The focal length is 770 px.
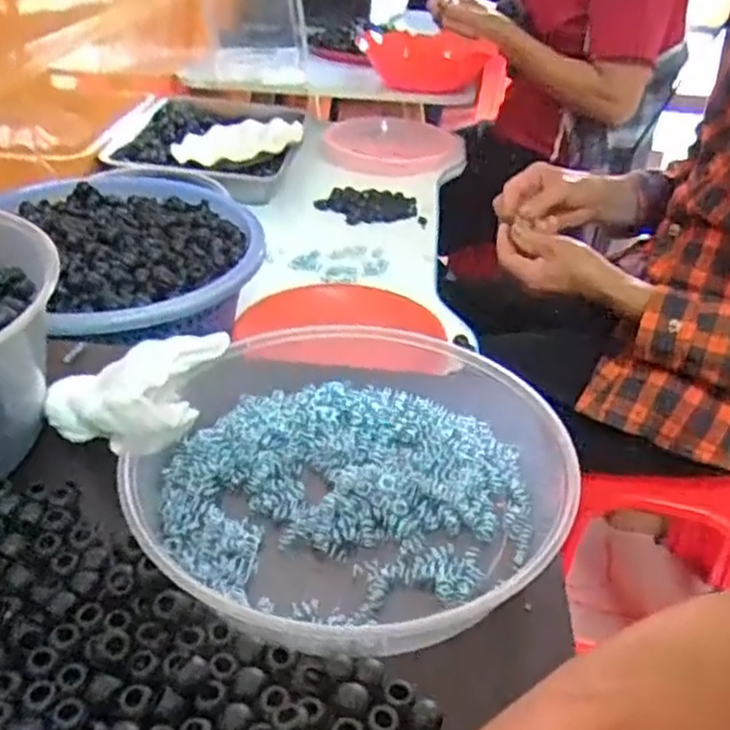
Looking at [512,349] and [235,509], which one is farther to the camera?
[512,349]

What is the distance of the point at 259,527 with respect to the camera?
0.391 m

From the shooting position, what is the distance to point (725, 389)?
0.782 m

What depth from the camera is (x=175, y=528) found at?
0.386m

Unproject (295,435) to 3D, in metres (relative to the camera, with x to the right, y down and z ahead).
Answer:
(-0.040, 0.041, 0.444)

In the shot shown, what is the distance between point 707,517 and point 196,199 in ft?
2.288

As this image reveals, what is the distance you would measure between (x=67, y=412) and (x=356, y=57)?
1163 millimetres

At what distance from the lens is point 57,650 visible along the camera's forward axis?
1.058ft

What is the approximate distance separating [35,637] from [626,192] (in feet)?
2.764

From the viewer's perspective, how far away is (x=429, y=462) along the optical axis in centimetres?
43.2

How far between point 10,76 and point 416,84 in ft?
2.043

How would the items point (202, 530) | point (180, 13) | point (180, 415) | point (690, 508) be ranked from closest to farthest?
point (202, 530) → point (180, 415) → point (690, 508) → point (180, 13)

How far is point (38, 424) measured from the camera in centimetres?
44.6

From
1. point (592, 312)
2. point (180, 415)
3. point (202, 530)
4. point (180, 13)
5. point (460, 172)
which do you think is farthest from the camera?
point (180, 13)

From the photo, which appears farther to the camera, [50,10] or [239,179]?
[50,10]

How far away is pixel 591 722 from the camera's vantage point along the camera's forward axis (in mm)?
265

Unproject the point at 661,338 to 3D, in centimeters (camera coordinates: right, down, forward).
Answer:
(30.1, -2.7, 77.8)

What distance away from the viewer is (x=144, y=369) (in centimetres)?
42.0

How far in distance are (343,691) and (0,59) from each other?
111.6cm

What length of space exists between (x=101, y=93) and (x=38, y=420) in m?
0.969

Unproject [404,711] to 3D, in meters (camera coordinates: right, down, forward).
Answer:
(0.016, 0.139, 0.308)

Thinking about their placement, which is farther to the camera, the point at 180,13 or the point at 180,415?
the point at 180,13

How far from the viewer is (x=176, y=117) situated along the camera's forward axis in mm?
1214
